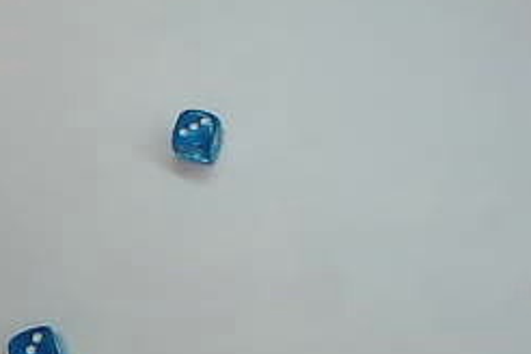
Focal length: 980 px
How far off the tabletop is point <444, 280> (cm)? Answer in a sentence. It's 0.0 cm up.
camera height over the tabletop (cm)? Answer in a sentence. It's 24.9 cm up.
